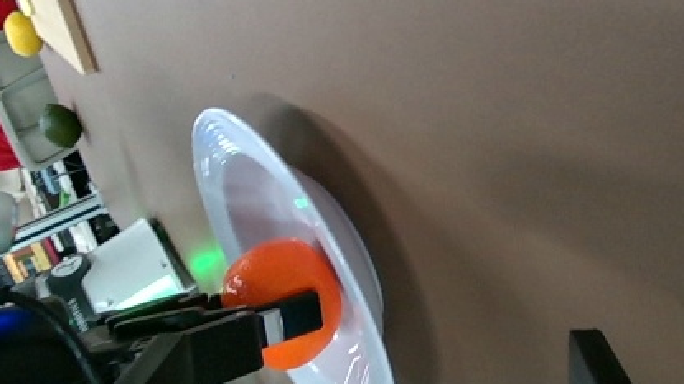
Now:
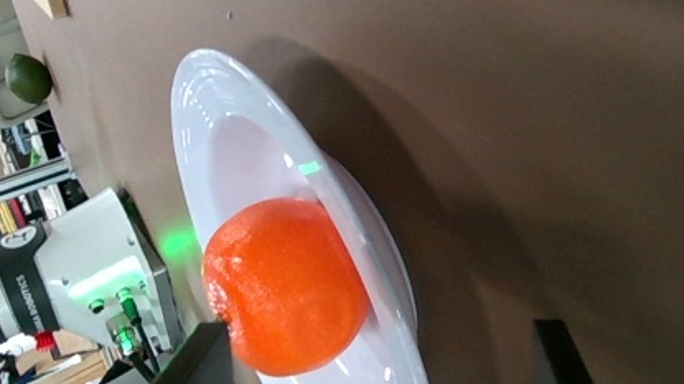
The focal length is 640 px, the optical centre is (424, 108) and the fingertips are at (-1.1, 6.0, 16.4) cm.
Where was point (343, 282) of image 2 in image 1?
[327, 281]
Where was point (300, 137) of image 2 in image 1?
[287, 173]
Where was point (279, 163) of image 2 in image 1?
[276, 188]
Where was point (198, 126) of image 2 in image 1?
[213, 163]
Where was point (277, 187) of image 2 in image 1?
[277, 206]
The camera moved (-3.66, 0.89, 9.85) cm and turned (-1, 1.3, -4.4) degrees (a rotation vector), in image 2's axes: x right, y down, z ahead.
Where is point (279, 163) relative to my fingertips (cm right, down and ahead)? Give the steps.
Same point in image 1: (276, 188)
Lens distortion: small
With the camera's turn undone = (276, 188) rotated by (1, -1.3, 4.4) degrees = (256, 165)
Shift in x = 256 - 279 = -23 px
Pixels from centre = 256 - 424 = -168 px
Depth = (focal length * move right - pixels from centre * move ahead) / shift = (640 * (-3.66) - (-168) * 9.85) / (-23) = (-2342.4 - (-1654.8)) / (-23) = -687.6 / (-23) = 29.9 cm
Right of the camera = (x - centre x) * depth / focal length = (279 - 424) * 29.9 / 640 = -6.8 cm
Down from the camera = (y - centre y) * depth / focal length = (163 - 108) * 29.9 / 640 = 2.6 cm
From the fingertips = (right, down, depth) - fingertips = (-6.8, 2.6, 29.9) - (-1.1, 6.0, 16.4) = (-5.7, -3.4, 13.5) cm
If I closed now, would that point be between the fingertips? no
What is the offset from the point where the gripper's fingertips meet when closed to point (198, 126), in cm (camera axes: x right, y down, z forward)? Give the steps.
Same point in image 1: (213, 163)
Lens distortion: small
With the camera's turn undone = (213, 163) rotated by (1, -1.3, 4.4) degrees = (194, 135)
Shift in y = 135 - 126 = 9 px, too small to triangulate
Depth by eye: about 30.0 cm
Right of the camera = (x - centre x) * depth / focal length = (198 - 424) * 30.0 / 640 = -10.6 cm
Down from the camera = (y - centre y) * depth / focal length = (126 - 108) * 30.0 / 640 = 0.8 cm
From the fingertips = (right, down, depth) - fingertips = (-10.6, 0.8, 30.0) - (-1.1, 6.0, 16.4) = (-9.5, -5.2, 13.6) cm
If I closed now, would that point be between the fingertips? no
